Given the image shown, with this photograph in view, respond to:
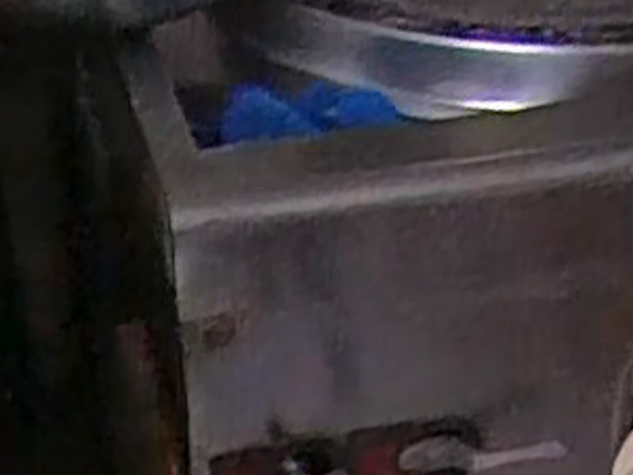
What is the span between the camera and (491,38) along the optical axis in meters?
1.026

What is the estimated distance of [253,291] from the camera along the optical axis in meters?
0.806

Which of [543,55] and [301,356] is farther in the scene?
[543,55]

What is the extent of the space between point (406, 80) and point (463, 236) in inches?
8.57

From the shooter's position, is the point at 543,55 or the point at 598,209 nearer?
the point at 598,209

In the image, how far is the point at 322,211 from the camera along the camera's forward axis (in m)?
0.790

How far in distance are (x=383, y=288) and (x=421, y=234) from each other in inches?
1.88

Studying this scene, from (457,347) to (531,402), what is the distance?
0.258 ft

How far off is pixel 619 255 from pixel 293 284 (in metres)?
0.234

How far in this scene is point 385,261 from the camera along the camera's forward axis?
0.830m

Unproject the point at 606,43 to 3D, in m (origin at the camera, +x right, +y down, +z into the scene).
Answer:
(0.227, -0.153, 0.999)

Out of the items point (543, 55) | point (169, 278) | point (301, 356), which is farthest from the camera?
point (543, 55)

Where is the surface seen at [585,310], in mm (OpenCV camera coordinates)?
(189, 51, 900)

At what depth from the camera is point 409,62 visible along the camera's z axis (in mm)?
1020

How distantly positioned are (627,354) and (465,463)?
0.141m

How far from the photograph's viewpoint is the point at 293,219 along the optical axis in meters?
0.785

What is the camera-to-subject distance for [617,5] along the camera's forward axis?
117.3 centimetres

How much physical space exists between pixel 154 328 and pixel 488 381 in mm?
256

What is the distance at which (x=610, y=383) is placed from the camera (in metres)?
0.933

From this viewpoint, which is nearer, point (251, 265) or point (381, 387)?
point (251, 265)

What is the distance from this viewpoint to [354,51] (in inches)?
40.44

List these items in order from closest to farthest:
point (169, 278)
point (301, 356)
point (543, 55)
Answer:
point (169, 278) → point (301, 356) → point (543, 55)

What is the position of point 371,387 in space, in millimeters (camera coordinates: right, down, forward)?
(38, 105, 885)
